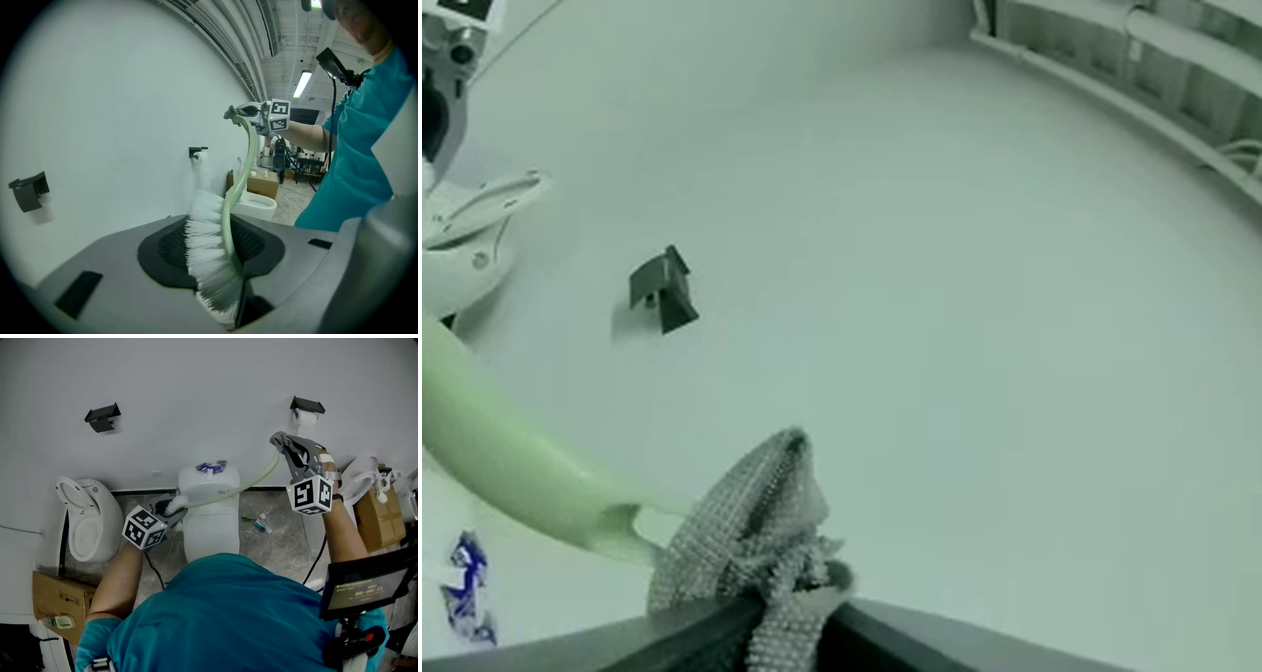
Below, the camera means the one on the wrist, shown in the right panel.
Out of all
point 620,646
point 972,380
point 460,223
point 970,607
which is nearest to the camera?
point 620,646

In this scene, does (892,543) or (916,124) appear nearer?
(892,543)

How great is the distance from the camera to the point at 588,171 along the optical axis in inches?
61.02

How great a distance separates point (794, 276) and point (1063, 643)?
837mm

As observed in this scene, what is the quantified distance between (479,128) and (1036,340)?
203.5 centimetres

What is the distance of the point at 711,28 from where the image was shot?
1382 millimetres

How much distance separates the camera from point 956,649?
0.07m

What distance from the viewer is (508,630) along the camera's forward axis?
49.2cm

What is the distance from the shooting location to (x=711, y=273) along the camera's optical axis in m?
0.97

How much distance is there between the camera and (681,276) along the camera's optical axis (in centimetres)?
92.0

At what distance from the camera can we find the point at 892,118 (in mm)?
1303

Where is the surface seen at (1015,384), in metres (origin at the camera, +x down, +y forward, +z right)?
(0.078, 0.659, 0.294)

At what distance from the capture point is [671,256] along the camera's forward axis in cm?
89.3

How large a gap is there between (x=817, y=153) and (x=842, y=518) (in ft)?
3.55

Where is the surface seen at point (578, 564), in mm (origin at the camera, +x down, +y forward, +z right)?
(402, 569, -477)

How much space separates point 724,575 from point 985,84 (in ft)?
5.70

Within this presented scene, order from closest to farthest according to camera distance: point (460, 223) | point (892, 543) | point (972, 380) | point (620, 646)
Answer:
point (620, 646)
point (892, 543)
point (972, 380)
point (460, 223)

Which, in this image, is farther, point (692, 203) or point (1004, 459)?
point (692, 203)

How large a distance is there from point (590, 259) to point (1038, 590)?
4.557 ft

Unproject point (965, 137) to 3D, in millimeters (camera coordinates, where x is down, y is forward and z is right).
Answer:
(-596, 1162, 366)

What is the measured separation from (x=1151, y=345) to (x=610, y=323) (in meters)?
1.19

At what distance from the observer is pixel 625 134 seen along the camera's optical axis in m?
1.52

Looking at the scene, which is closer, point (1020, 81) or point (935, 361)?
point (935, 361)
